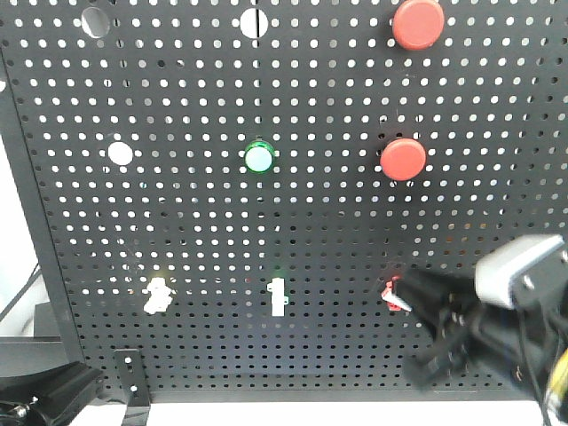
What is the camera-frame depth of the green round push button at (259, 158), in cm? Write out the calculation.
Edges: (243, 158), (275, 158)
Real span ≈ 3.0 cm
Span in pixels = 275 - 243 = 32 px
Focal length ≈ 440 px
Depth = focal length × real span / span in pixels = 440 × 3.0 / 32 = 41.2 cm
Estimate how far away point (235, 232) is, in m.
0.438
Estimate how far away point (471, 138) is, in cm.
39.8
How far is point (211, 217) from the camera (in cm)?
43.0
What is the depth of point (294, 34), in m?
0.356
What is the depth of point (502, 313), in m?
0.323
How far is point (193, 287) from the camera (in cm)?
46.7
